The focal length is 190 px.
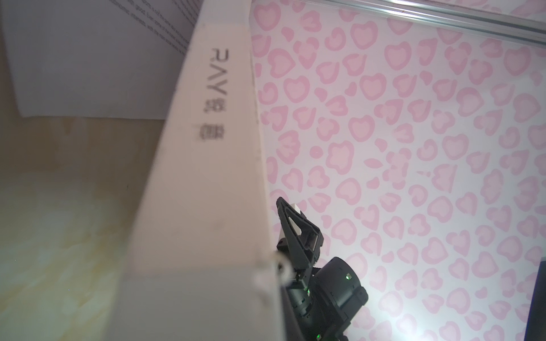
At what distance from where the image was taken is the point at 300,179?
536mm

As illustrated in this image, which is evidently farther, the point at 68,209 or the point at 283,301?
the point at 68,209

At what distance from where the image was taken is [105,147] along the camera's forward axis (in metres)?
0.127

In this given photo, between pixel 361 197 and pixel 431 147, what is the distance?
0.759ft

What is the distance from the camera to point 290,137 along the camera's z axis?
52.8 centimetres

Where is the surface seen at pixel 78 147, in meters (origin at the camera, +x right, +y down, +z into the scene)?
(-0.107, -0.012, 0.109)

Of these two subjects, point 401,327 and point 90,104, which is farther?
point 401,327

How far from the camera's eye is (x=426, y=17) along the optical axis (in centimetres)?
49.0

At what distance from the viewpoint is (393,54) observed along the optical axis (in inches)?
20.16

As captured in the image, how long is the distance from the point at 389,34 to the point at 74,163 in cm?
68.0

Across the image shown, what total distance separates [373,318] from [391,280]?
0.376 ft

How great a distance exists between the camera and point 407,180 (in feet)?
1.761

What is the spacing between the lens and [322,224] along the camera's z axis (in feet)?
1.786

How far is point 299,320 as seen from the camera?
0.262 metres

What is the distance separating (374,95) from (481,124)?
0.307 metres

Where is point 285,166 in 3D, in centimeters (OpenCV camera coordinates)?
(5.2, -0.8, 53.3)

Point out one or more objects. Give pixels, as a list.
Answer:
- cover (207,177)

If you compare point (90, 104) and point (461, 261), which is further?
point (461, 261)
